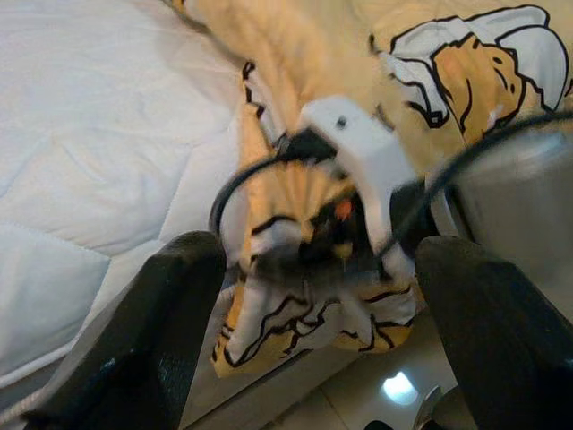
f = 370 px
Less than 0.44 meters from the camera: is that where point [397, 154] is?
yes
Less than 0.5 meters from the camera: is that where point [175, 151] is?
yes
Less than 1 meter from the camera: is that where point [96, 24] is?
yes
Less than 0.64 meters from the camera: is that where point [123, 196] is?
yes
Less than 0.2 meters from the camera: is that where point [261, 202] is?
no
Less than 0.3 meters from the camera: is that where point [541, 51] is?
no
